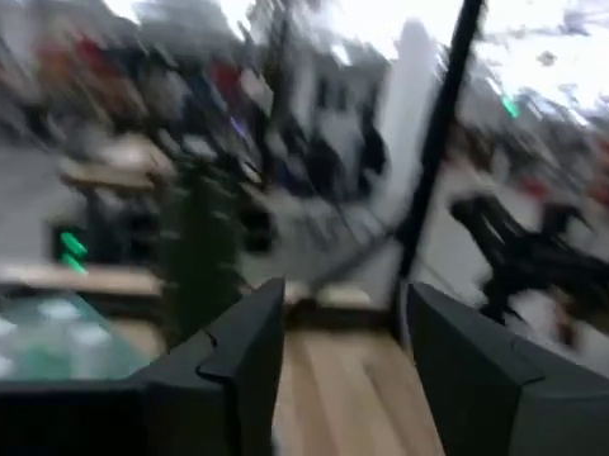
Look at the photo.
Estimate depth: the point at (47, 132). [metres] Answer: It's roughly 5.292 m from the lens.
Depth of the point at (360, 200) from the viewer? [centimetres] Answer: About 449.8 cm from the camera.
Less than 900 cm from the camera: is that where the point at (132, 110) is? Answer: yes
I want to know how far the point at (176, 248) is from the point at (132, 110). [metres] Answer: That's roughly 5.512 m.
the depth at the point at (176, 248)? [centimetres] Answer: Its depth is about 26.3 cm.
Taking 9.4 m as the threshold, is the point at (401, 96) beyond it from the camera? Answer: no
